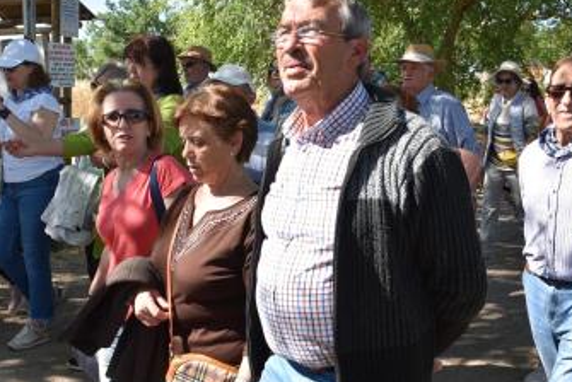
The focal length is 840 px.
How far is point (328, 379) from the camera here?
86.7 inches

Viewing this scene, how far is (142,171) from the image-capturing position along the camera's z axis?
3.31 m

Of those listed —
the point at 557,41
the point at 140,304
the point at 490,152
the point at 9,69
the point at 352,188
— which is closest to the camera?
the point at 352,188

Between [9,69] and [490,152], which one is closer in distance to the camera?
[9,69]

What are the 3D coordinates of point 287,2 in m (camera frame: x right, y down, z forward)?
(0.00, -0.49, 2.21)

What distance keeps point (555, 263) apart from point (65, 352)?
3.35 meters

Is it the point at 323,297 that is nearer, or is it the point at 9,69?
the point at 323,297

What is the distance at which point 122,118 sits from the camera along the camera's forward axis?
338cm

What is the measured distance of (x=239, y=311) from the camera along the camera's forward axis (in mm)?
2756

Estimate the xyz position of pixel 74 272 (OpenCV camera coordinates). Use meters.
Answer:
(-1.97, 0.75, 7.86)

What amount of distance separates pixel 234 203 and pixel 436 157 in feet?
3.03

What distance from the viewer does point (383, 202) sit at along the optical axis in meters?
2.03

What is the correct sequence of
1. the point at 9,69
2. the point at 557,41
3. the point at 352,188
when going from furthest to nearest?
the point at 557,41
the point at 9,69
the point at 352,188

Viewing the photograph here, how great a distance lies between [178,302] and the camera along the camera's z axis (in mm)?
2794

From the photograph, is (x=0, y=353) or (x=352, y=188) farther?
(x=0, y=353)

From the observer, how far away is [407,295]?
2100 mm

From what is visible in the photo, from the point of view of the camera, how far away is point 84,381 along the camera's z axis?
498 cm

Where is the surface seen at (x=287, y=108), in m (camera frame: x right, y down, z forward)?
(0.01, -0.62, 6.29)

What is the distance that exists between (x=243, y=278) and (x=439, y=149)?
93 cm

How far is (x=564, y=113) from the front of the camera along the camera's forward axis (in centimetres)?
333

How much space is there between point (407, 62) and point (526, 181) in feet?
8.29

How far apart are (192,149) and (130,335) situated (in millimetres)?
742

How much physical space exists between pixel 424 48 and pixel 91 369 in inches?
137
